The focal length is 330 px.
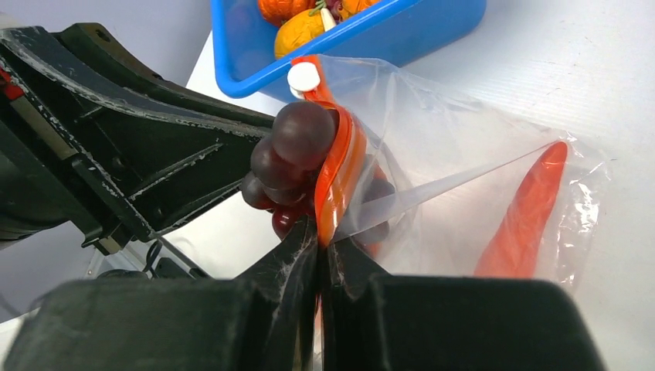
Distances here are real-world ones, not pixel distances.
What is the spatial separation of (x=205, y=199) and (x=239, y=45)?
11.47 inches

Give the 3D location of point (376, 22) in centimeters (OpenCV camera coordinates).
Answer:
(4.4, -13.8, 28.3)

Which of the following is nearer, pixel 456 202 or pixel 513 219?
pixel 513 219

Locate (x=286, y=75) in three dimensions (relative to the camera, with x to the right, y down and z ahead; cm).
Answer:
(-4.0, -11.1, 34.0)

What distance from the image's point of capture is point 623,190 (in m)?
0.28

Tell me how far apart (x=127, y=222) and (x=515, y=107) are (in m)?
0.34

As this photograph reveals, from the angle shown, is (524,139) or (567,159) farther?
(524,139)

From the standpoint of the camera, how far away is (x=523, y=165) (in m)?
0.32

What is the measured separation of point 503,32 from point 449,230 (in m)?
0.22

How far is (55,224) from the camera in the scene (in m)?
0.18

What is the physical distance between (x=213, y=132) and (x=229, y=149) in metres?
0.01

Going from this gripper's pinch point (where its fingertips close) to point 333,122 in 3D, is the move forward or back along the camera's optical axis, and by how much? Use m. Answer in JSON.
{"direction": "back", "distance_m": 0.026}

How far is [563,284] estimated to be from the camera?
0.28 metres

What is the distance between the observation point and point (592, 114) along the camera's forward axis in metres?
0.30

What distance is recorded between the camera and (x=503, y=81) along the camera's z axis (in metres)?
0.34

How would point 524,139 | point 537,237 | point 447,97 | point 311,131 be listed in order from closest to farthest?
point 311,131 → point 537,237 → point 524,139 → point 447,97

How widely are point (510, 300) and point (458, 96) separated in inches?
14.43

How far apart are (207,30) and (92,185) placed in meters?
0.58

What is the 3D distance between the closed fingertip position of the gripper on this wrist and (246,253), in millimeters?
332

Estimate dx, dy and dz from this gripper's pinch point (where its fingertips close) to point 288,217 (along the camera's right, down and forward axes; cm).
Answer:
(-1.4, -0.3, 0.0)

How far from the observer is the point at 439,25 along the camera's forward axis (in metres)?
0.33

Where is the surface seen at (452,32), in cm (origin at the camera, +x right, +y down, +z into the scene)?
(13.4, -16.0, 34.9)

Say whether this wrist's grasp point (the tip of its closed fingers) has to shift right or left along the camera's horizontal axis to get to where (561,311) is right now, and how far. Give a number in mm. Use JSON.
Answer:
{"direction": "right", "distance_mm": 26}

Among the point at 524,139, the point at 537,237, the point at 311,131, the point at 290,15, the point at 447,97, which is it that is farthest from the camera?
the point at 290,15

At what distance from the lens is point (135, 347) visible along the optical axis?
0.099ft

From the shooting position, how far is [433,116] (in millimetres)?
359
